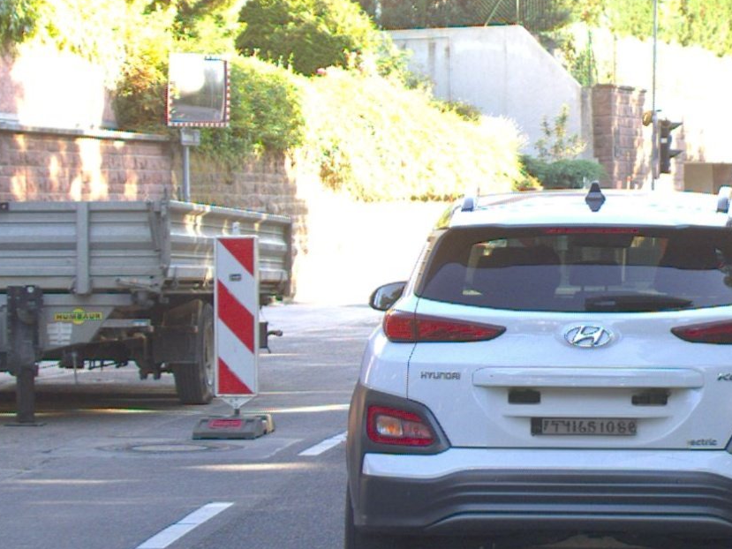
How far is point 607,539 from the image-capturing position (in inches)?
403

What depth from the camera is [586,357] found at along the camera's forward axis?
1029 cm

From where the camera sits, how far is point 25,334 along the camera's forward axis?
20453mm

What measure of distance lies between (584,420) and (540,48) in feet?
168

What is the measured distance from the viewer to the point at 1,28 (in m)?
34.4

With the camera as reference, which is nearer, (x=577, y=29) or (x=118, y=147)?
(x=118, y=147)

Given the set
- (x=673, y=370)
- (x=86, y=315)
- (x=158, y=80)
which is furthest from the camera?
(x=158, y=80)

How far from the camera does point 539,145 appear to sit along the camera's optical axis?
56739mm

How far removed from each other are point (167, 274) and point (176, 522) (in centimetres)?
619

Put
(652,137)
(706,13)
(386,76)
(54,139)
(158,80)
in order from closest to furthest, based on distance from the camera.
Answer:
1. (54,139)
2. (158,80)
3. (386,76)
4. (652,137)
5. (706,13)

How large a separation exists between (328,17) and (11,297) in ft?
132

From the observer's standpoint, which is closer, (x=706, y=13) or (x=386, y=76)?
(x=386, y=76)

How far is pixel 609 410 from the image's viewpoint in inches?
405

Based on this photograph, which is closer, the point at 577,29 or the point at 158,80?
the point at 158,80

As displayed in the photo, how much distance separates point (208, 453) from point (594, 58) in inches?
1763

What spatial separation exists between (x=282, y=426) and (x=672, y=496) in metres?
9.50

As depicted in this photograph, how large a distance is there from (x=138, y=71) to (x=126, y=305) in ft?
61.8

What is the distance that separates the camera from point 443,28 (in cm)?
6255

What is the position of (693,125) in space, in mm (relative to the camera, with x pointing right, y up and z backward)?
(6709, 3026, -61820)

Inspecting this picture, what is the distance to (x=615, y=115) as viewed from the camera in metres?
60.8

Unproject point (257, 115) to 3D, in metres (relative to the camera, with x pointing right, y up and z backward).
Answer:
(-1.41, 2.06, -39.42)

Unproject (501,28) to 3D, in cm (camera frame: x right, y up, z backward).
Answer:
(275, 499, -6170)

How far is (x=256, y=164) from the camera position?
138ft
